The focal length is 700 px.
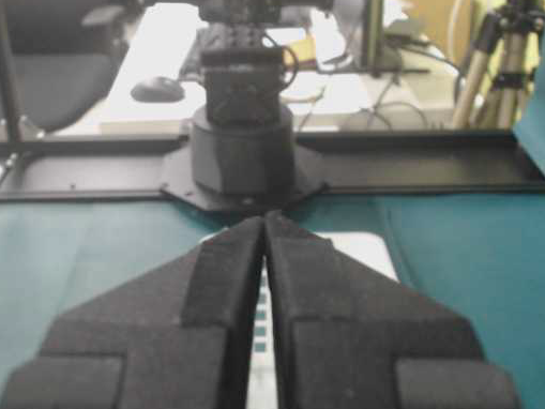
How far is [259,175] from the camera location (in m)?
0.734

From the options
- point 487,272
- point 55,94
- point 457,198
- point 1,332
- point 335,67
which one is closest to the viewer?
point 1,332

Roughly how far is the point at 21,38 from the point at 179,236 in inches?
59.25

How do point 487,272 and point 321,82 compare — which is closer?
point 487,272

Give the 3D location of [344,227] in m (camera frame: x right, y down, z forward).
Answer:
(0.076, 0.024, 0.740)

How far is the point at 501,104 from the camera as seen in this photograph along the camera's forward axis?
108.3 cm

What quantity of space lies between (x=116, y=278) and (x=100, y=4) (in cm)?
156.6

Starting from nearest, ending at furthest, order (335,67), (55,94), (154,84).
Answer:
1. (154,84)
2. (335,67)
3. (55,94)

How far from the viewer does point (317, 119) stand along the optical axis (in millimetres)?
1170

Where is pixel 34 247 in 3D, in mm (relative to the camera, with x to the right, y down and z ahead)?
(-235, 43, 678)

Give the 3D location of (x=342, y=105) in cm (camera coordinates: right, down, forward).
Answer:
(11.9, -17.0, 120.5)

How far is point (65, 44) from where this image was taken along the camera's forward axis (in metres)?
2.029

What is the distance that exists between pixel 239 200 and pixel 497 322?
282mm

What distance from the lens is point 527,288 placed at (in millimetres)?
659

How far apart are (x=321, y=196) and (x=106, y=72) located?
128.0 cm

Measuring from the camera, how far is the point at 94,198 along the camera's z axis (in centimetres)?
76.1

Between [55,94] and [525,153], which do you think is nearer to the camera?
[525,153]

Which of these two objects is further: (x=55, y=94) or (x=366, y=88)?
(x=55, y=94)

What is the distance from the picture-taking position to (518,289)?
2.155 ft

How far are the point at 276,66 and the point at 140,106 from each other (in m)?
0.420

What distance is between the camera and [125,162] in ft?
2.799

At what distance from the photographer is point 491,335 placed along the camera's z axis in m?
0.596

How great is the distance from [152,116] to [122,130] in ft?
0.164
